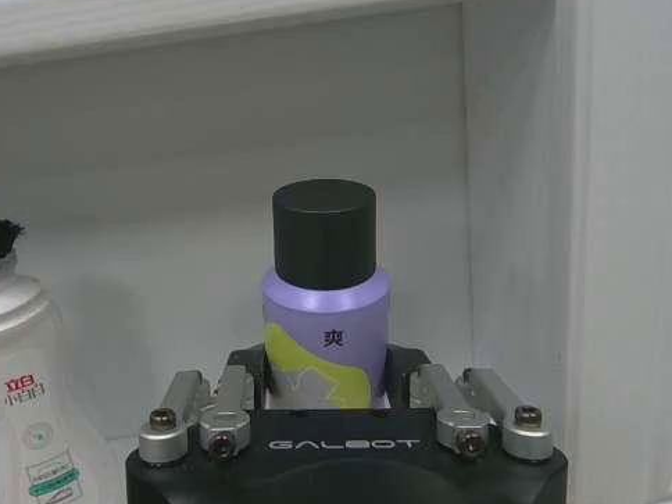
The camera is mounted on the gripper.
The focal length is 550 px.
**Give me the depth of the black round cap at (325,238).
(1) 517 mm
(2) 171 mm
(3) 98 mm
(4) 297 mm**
2

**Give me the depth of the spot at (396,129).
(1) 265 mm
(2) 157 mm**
1

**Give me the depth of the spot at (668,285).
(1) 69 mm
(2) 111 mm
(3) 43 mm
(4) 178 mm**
4

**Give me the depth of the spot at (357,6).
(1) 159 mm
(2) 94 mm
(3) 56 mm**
1

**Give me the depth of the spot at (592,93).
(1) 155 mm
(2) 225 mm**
1

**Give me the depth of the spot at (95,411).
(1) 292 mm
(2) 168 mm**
1

